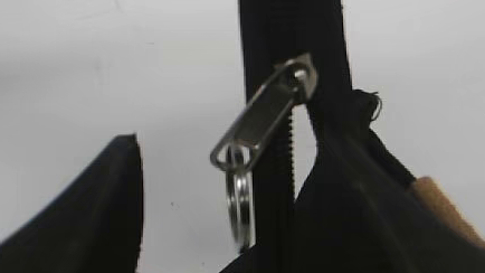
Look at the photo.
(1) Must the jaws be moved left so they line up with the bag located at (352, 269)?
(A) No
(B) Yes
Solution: (A) No
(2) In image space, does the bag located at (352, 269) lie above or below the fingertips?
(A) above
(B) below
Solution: (B) below
